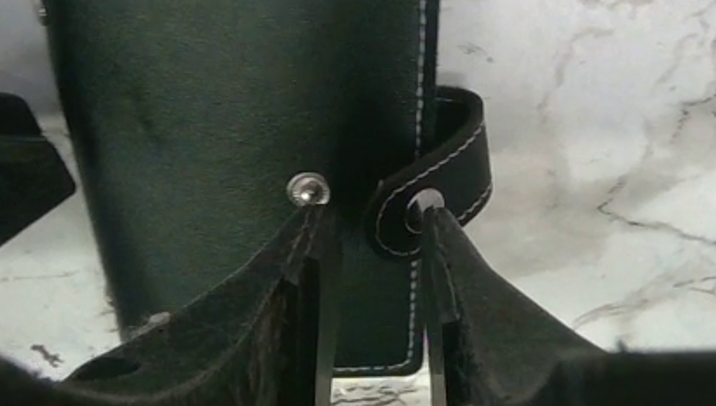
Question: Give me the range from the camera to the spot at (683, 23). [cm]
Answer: I'd say 15.8 cm.

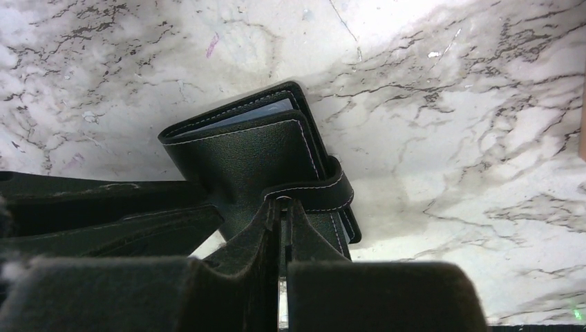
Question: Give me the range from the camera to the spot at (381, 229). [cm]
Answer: I'd say 17.5 cm.

